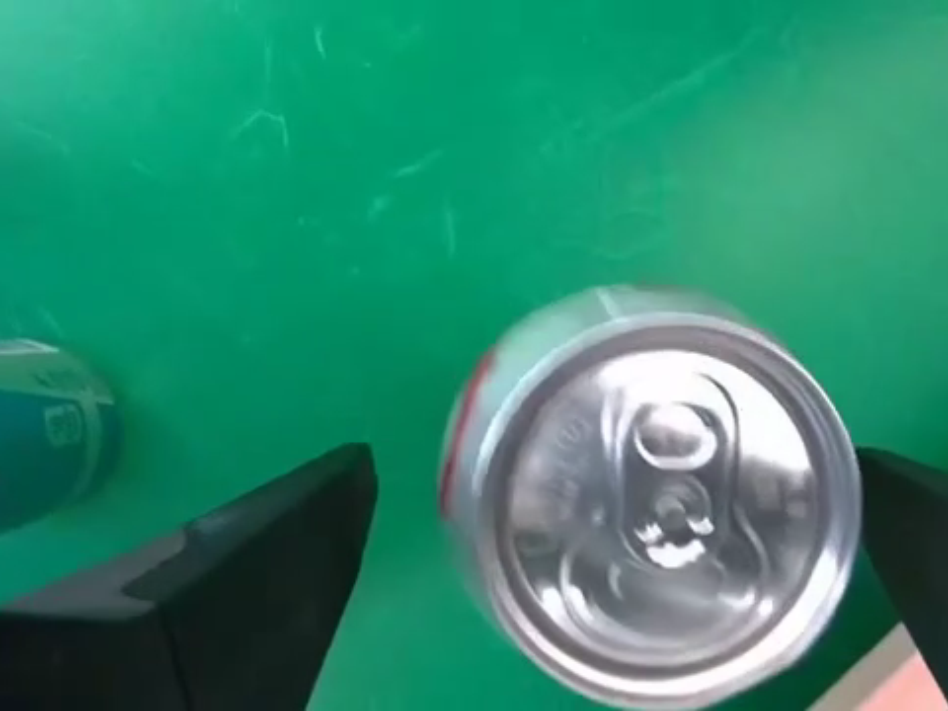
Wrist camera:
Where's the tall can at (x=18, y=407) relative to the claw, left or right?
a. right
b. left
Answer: b.
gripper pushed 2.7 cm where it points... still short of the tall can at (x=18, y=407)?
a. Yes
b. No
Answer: a.
